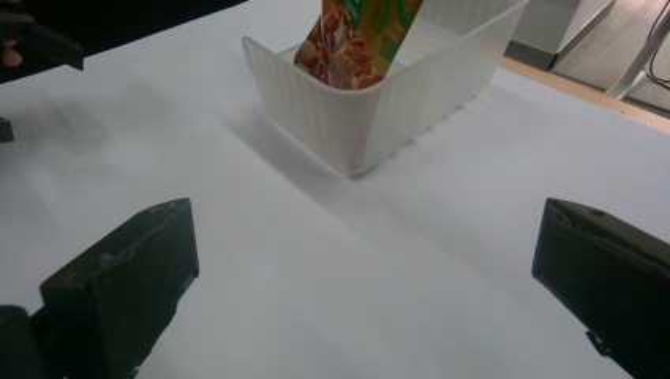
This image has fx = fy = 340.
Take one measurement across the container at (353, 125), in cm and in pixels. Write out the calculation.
Physical span ≈ 22.5 cm
Edges: (267, 112), (496, 65)
Apparent span = √((496 - 267)² + (112 - 65)²) = 234 px
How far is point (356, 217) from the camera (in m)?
0.263
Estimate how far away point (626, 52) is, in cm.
161.5
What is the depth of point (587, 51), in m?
1.629
